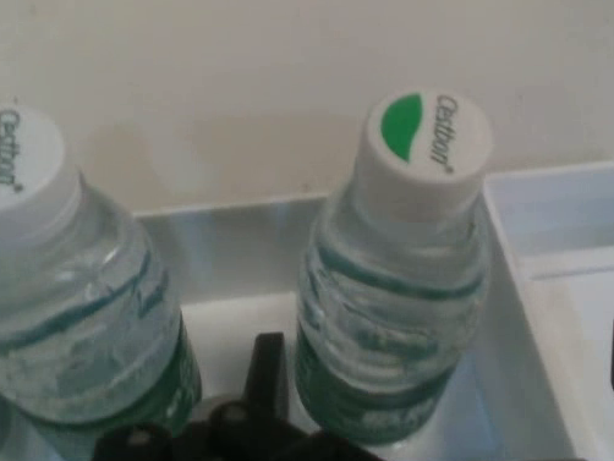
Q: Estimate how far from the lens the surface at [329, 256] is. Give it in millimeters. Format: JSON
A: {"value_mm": 206}
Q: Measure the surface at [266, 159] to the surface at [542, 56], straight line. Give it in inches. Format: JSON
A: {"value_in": 7.6}
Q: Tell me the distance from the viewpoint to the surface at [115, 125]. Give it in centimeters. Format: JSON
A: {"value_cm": 41.7}
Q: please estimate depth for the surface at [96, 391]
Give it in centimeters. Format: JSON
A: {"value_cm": 21.4}
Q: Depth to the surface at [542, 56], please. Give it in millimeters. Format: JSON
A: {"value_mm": 467}
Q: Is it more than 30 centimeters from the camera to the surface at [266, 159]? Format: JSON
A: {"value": true}
